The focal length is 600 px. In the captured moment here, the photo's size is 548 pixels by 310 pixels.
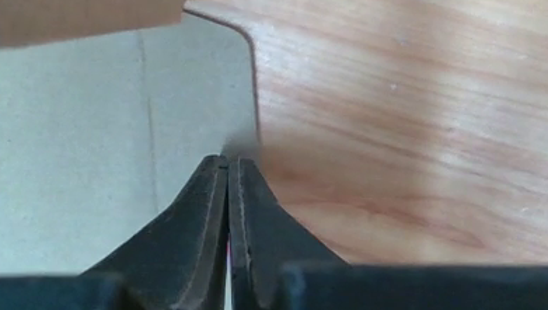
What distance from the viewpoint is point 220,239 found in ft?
0.34

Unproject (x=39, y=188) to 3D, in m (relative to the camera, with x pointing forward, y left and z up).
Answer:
(0.168, 0.067, -0.010)

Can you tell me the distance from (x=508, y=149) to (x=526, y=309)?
0.11 meters

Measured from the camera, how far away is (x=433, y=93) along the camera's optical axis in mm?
140

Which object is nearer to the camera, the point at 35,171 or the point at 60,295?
the point at 60,295

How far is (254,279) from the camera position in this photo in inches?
3.04

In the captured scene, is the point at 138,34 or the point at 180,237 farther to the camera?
the point at 138,34

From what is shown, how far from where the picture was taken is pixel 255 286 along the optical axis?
73 millimetres

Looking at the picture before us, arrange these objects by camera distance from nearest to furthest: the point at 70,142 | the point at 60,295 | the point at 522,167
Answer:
the point at 60,295
the point at 522,167
the point at 70,142

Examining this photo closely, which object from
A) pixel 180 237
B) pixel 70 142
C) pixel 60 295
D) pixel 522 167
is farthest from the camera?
pixel 70 142

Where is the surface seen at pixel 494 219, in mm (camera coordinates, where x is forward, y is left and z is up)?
(144, -50, -15)

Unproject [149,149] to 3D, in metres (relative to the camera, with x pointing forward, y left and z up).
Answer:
(0.158, 0.033, 0.002)

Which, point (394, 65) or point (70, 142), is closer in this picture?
point (394, 65)

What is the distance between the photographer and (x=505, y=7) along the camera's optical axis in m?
0.13

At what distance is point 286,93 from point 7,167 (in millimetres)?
84

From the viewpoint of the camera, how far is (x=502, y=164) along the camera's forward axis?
141 mm

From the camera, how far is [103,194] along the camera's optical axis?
164mm

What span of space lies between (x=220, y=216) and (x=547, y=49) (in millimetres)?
81

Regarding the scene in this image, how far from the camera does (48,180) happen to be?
0.547 feet

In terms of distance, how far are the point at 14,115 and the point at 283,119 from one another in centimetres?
7.7

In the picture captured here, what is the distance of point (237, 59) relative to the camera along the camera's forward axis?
0.15m

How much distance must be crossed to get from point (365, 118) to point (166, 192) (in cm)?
5.6

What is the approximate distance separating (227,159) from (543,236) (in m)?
0.07
